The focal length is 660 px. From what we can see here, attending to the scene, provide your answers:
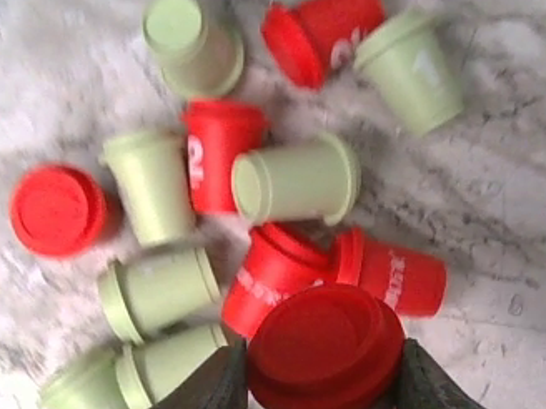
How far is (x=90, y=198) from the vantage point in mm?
252

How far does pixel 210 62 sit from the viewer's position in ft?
0.869

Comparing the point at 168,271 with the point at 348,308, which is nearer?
the point at 348,308

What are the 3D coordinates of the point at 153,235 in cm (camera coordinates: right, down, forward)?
(-4.6, 1.3, 26.4)

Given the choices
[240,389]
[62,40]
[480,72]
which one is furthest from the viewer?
[62,40]

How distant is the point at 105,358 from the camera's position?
26.0 centimetres

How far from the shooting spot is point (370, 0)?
0.264 metres

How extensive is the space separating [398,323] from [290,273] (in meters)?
0.110

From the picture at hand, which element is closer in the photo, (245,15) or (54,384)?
(54,384)

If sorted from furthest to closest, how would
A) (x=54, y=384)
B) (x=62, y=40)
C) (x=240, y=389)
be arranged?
(x=62, y=40) > (x=54, y=384) > (x=240, y=389)

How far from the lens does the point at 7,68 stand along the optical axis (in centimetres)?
30.8

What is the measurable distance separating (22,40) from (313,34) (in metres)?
0.136

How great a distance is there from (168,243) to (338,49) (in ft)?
0.353

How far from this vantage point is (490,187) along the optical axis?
0.270 m

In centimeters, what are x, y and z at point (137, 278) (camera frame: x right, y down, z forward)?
(-5.2, 2.9, 25.7)

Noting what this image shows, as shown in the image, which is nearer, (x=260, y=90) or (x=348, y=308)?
(x=348, y=308)

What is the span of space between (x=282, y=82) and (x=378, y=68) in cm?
4.9

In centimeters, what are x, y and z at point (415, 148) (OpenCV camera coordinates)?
(6.0, -2.3, 27.6)

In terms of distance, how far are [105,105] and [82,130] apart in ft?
0.049

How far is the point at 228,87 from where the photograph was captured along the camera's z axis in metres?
0.282

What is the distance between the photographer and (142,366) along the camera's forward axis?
0.253 metres

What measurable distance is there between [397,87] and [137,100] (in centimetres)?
11.4

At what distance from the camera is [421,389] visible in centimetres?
10.7
